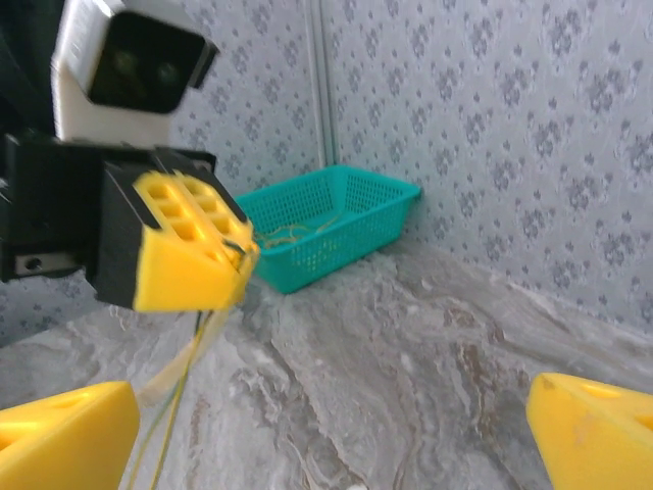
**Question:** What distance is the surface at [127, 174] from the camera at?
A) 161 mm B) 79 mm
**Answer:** A)

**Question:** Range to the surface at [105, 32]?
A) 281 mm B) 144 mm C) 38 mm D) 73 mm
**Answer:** B)

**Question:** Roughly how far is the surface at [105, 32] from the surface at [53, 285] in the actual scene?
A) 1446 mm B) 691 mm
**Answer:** B)

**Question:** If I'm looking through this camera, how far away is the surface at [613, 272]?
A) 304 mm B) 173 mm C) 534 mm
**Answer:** C)

